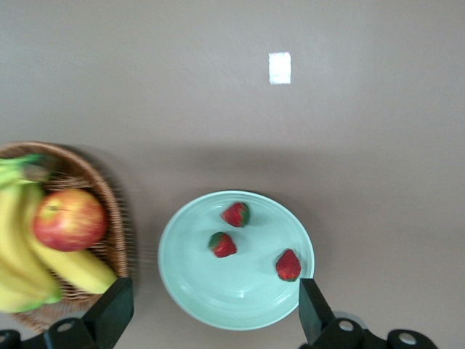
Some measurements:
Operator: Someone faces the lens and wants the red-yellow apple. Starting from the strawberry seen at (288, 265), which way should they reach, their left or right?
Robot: right
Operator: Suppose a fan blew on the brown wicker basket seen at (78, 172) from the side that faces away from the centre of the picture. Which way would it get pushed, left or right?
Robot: right
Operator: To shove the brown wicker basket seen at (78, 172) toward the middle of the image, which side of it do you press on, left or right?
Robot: left
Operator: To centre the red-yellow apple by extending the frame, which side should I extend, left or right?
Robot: left
